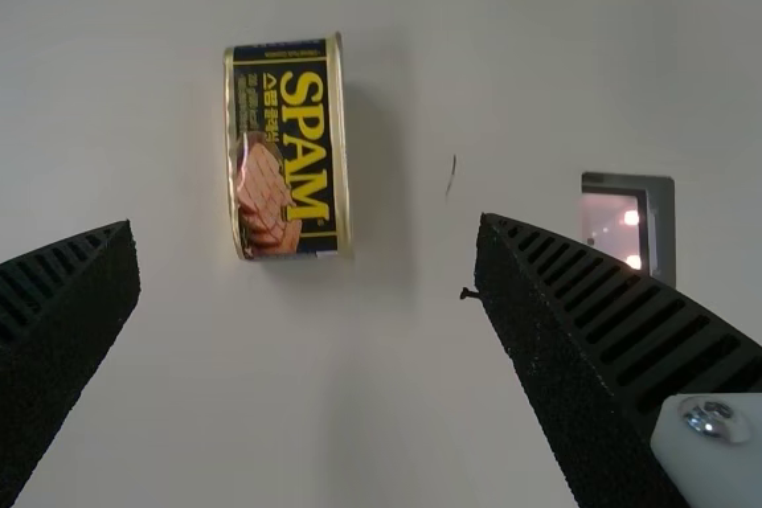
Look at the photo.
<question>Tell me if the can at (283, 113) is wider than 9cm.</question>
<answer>no</answer>
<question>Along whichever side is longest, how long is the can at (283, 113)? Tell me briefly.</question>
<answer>around 9.2cm</answer>
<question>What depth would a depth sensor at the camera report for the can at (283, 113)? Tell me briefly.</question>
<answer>It's about 21.9cm away.</answer>
